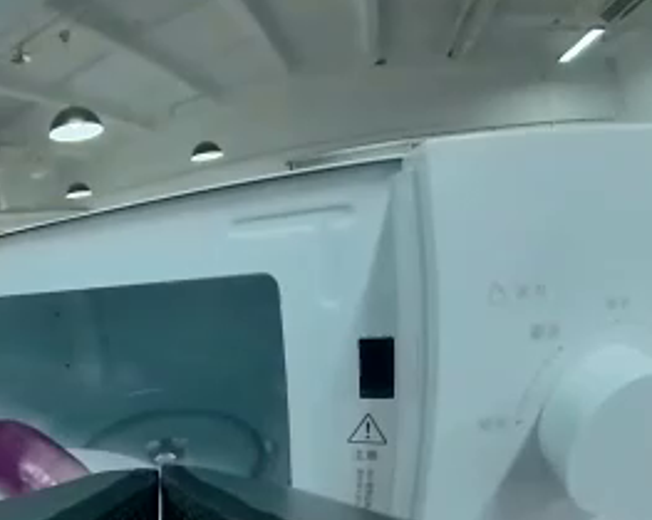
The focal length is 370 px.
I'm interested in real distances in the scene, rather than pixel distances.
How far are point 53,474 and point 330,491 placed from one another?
151mm

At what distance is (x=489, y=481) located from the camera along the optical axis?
0.104 metres

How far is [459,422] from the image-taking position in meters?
0.103

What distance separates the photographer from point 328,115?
5.099 metres

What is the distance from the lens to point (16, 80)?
9.195 ft

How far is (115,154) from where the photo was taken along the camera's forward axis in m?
5.071

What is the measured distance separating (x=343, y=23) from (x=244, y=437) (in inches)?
185.41

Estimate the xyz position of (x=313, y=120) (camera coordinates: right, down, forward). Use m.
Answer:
(-0.094, -1.881, 5.110)

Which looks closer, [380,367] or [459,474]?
[459,474]

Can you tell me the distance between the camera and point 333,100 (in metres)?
5.068

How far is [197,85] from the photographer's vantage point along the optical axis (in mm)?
4480

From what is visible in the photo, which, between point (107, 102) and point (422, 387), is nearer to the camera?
point (422, 387)

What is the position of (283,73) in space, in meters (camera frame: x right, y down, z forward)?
(-0.441, -2.573, 5.015)

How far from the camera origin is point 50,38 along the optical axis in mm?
2580

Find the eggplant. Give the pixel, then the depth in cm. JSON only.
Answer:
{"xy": [28, 454], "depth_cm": 15.2}

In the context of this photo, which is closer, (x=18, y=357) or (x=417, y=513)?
(x=417, y=513)

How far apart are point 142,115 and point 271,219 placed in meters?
5.444

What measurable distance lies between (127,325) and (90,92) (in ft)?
15.474
